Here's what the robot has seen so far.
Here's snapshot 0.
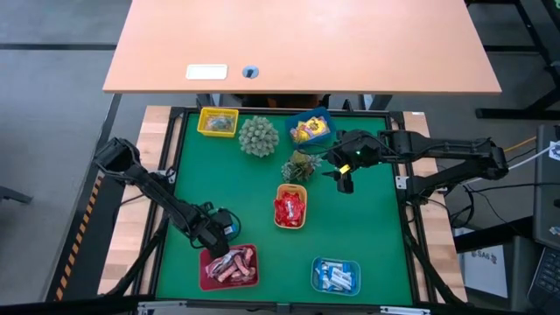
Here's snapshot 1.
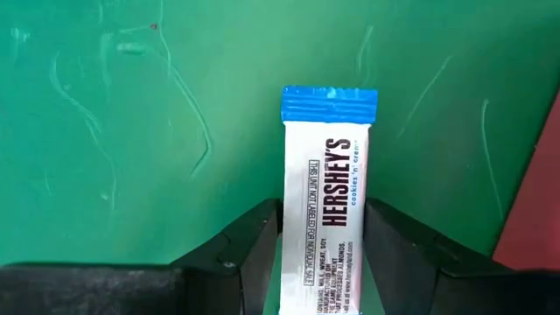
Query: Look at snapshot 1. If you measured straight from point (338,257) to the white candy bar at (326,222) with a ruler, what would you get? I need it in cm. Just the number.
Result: 1.3
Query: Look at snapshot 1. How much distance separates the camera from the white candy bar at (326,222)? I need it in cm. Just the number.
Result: 9.4
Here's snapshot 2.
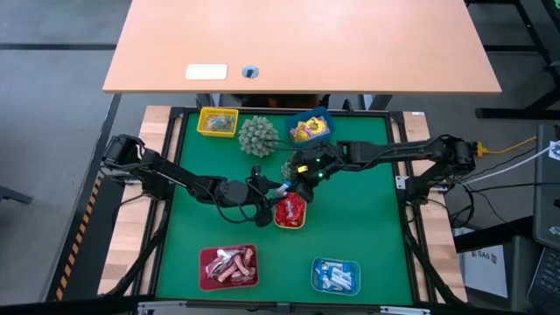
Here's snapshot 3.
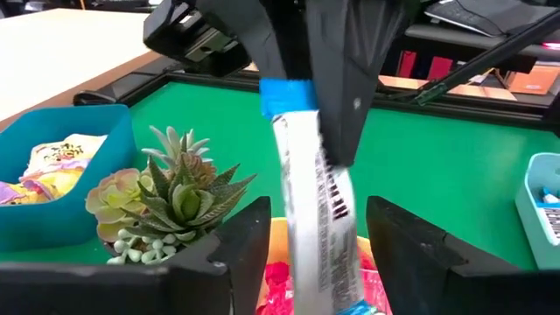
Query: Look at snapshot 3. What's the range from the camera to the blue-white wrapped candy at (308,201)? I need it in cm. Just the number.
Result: 8.7
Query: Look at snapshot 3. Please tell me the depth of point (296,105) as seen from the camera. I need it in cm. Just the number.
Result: 8.9
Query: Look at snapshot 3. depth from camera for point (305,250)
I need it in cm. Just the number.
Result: 8.9
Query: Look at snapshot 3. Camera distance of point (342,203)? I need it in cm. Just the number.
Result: 9.2
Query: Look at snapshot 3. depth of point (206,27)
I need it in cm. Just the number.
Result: 15.0
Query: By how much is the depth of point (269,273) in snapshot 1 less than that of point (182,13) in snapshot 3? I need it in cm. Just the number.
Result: 4.8
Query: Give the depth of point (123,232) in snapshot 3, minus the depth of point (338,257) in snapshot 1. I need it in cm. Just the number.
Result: 11.6
